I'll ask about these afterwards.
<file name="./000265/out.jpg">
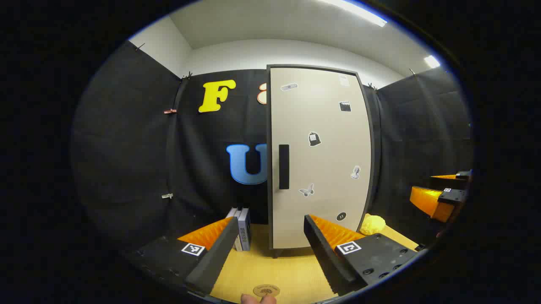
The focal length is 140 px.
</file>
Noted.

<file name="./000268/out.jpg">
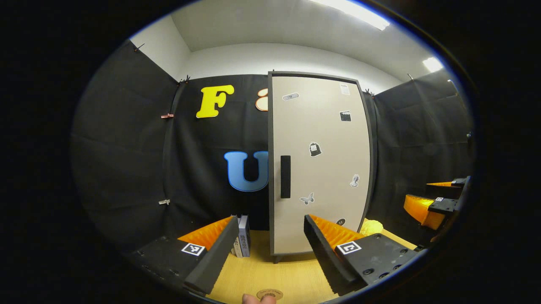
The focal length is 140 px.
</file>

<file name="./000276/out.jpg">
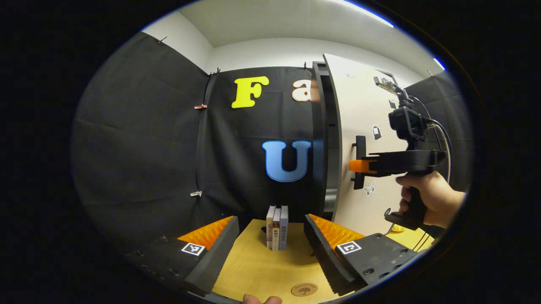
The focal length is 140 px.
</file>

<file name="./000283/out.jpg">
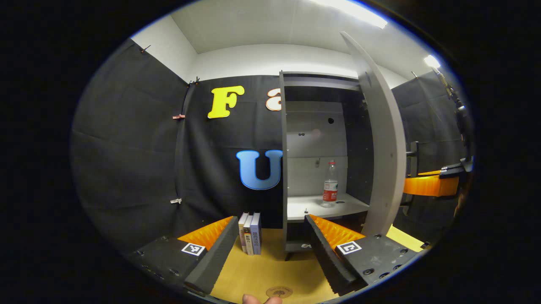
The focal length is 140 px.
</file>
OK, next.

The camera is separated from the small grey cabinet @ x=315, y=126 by 734 mm.
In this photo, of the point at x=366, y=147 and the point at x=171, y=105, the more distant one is the point at x=171, y=105.
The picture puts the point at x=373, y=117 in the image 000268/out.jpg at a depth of 984 mm.
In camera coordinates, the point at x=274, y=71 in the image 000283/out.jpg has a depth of 1002 mm.
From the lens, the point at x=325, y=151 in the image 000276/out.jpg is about 398 mm away.
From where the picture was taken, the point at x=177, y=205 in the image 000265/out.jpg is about 822 mm away.
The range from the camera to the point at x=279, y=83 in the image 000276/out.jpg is 920 mm.
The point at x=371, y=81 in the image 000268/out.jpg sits 1036 mm from the camera.
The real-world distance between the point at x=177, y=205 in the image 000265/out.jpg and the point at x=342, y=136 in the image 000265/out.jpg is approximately 1182 mm.
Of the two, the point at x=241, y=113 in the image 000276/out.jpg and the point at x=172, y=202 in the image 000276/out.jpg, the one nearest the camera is the point at x=172, y=202 in the image 000276/out.jpg.
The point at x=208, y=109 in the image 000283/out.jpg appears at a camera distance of 939 mm.
